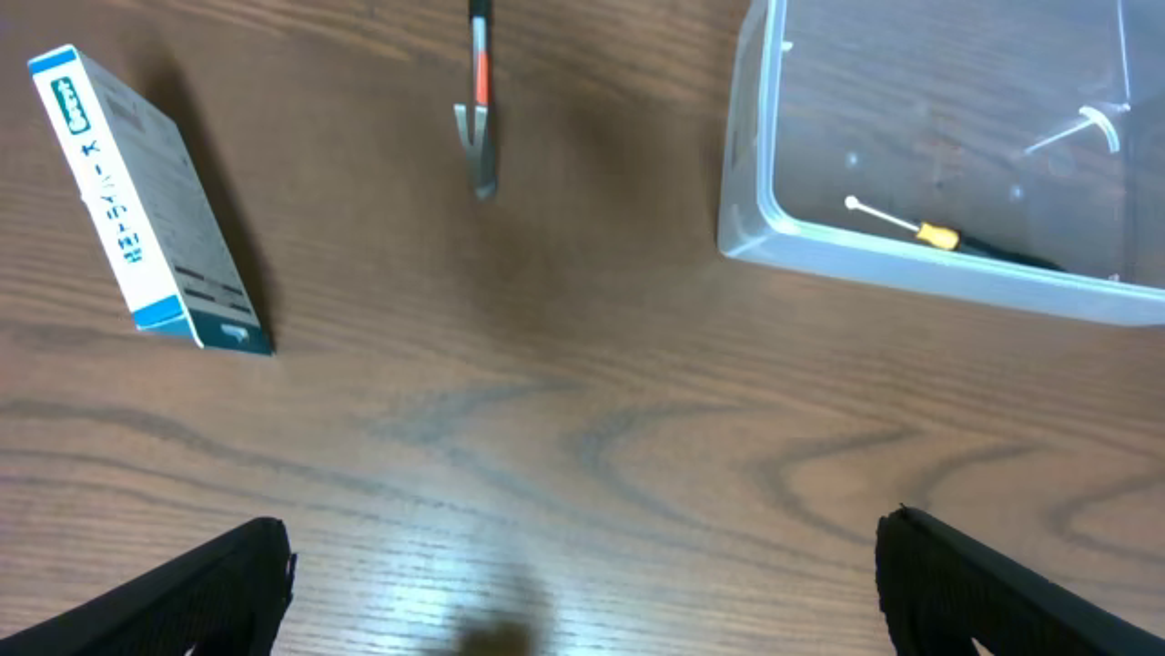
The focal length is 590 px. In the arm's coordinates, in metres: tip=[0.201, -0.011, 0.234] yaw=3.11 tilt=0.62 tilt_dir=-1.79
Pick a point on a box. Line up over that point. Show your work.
Box: pixel (128, 155)
Where the gripper would land: (526, 451)
Error right in the picture ≈ -0.186 m
Error up in the picture ≈ 0.134 m
Picture right, in the arm's axes = (cos(yaw), sin(yaw)) = (cos(3.11), sin(3.11)) = (-1.000, 0.032)
Picture up, in the arm's axes = (-sin(yaw), cos(yaw)) = (-0.032, -1.000)
Move = error right * picture right + error up * picture up = -0.186 * (-1.000, 0.032) + 0.134 * (-0.032, -1.000) = (0.182, -0.140) m
Goal = tip + move = (0.201, -0.011) + (0.182, -0.140) = (0.383, -0.151) m
Length of the move = sqrt(0.182^2 + (-0.140)^2) = 0.230 m
Lined up already (within 0.02 m)? 0.230 >= 0.02, so no
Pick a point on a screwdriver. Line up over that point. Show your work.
Screwdriver: pixel (936, 234)
Where the gripper would land: (526, 451)
Error right in the picture ≈ 0.259 m
Error up in the picture ≈ 0.137 m
Picture right, in the arm's axes = (cos(yaw), sin(yaw)) = (cos(3.11), sin(3.11)) = (-1.000, 0.032)
Picture up, in the arm's axes = (-sin(yaw), cos(yaw)) = (-0.032, -1.000)
Move = error right * picture right + error up * picture up = 0.259 * (-1.000, 0.032) + 0.137 * (-0.032, -1.000) = (-0.263, -0.129) m
Goal = tip + move = (0.201, -0.011) + (-0.263, -0.129) = (-0.062, -0.140) m
Length of the move = sqrt((-0.263)^2 + (-0.129)^2) = 0.293 m
Lined up already (within 0.02 m)? 0.293 >= 0.02, so no
